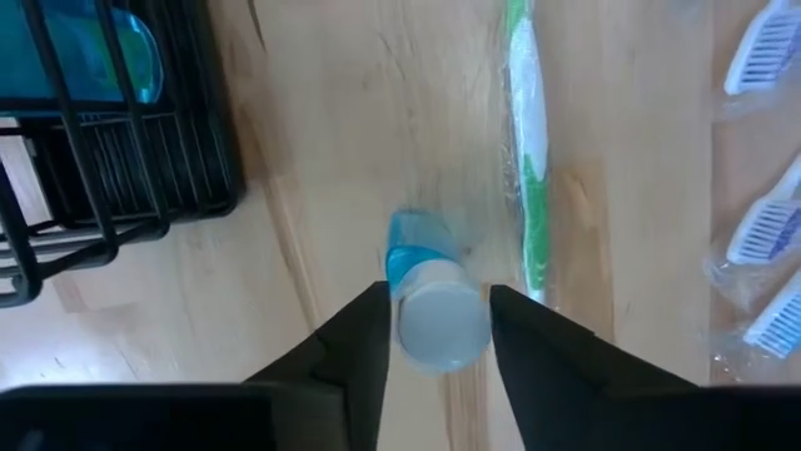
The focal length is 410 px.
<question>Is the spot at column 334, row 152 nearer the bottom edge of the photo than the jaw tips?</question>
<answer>No</answer>
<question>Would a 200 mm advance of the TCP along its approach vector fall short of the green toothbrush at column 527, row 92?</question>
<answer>No</answer>
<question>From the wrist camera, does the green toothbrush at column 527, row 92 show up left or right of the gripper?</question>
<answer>Right</answer>
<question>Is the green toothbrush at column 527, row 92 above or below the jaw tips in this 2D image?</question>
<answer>Above</answer>
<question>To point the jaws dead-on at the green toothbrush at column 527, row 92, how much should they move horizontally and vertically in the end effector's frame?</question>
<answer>39 mm to the right; 52 mm up</answer>
